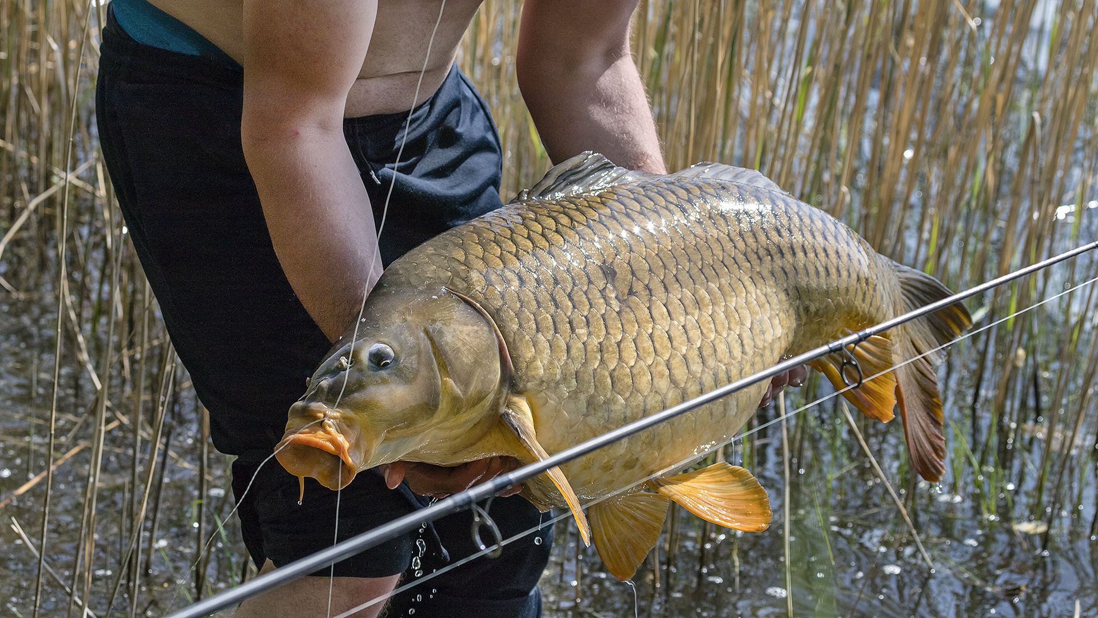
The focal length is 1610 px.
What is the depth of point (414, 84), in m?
1.892
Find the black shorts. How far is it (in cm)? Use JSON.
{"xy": [263, 309], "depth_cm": 185.0}
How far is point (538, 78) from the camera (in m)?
2.169
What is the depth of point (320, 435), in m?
1.429
